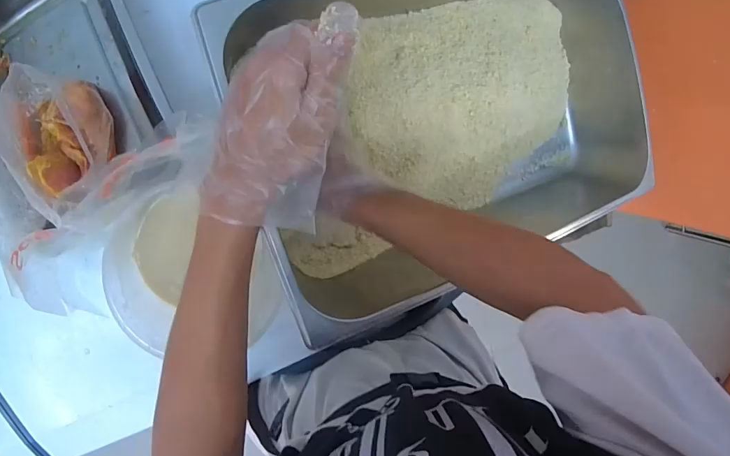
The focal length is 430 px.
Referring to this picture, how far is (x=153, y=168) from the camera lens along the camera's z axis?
355mm

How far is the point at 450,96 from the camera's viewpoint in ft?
1.561

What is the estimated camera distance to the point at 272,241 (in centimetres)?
35.4

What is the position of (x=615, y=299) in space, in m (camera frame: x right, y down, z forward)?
(0.185, 0.050, 0.274)

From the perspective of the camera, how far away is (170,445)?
0.867 ft

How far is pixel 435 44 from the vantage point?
48.3 cm

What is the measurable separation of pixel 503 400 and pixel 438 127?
0.304m

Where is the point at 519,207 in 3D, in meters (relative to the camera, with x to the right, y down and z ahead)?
(0.215, -0.031, 0.572)

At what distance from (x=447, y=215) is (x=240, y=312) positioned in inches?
7.04

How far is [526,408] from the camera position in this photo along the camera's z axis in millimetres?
302

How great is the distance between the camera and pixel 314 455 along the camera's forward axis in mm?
339

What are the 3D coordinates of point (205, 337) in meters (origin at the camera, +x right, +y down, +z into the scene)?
(-0.111, 0.075, 0.276)

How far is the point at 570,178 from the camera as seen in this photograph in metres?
0.640

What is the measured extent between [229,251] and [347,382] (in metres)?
0.257

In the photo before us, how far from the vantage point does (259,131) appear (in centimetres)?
27.9
